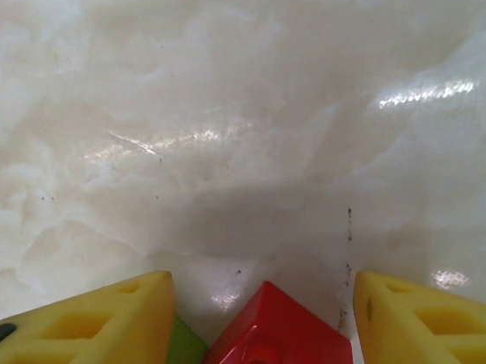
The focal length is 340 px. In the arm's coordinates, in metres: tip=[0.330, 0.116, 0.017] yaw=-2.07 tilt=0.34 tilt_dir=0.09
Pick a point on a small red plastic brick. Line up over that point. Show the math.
Small red plastic brick: at (274, 331)
Going straight down, the gripper lands at: (264, 288)
Offset right in the picture ≈ 0.004 m
Offset up in the picture ≈ -0.003 m
Picture right, in the arm's axes = (cos(yaw), sin(yaw)) = (cos(-2.07), sin(-2.07)) = (-0.479, -0.878)
Picture up, in the arm's axes = (-sin(yaw), cos(yaw)) = (0.878, -0.479)
Move = offset right × picture right + offset up × picture up = 0.004 × (-0.479, -0.878) + (-0.003) × (0.878, -0.479) = (-0.005, -0.002) m
New position = tip + move = (0.330, 0.116) + (-0.005, -0.002) = (0.325, 0.114) m
Length of the move = √((-0.005)² + (-0.002)²) = 0.005 m
Lined up before the move (within 0.02 m)? 0.005 < 0.02, so yes
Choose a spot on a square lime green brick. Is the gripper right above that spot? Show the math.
Square lime green brick: at (187, 348)
Going straight down, the gripper lands at: (264, 288)
Offset right in the picture ≈ -0.025 m
Offset up in the picture ≈ -0.025 m
Picture right, in the arm's axes = (cos(yaw), sin(yaw)) = (cos(-2.07), sin(-2.07)) = (-0.479, -0.878)
Picture up, in the arm's axes = (-sin(yaw), cos(yaw)) = (0.878, -0.479)
Move = offset right × picture right + offset up × picture up = -0.025 × (-0.479, -0.878) + (-0.025) × (0.878, -0.479) = (-0.010, 0.034) m
New position = tip + move = (0.330, 0.116) + (-0.010, 0.034) = (0.320, 0.150) m
Length of the move = √((-0.010)² + 0.034²) = 0.035 m
Lined up (within 0.02 m)? 0.035 ≥ 0.02, so no
